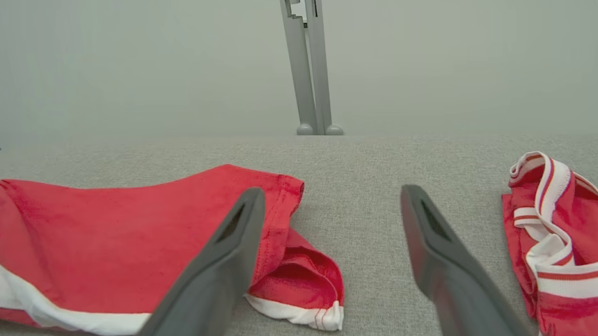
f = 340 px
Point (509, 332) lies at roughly 6.0 cm from the camera.
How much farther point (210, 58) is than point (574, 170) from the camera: 42.3 cm.
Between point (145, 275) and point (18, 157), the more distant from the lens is point (18, 157).
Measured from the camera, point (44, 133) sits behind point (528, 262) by 79.0 cm.
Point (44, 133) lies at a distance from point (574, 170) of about 121.0 cm.
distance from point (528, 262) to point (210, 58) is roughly 70.3 cm
